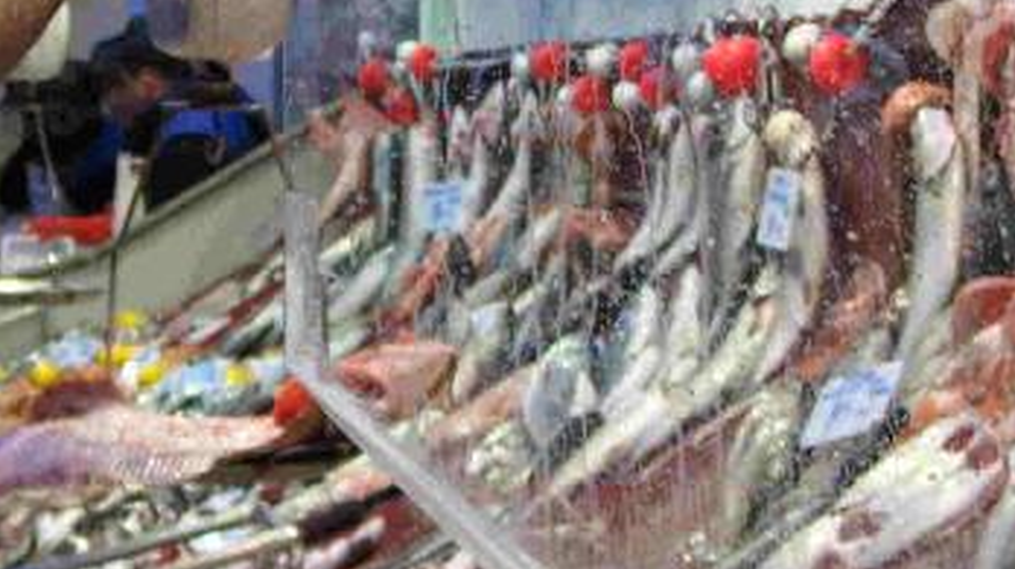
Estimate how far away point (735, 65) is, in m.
2.961
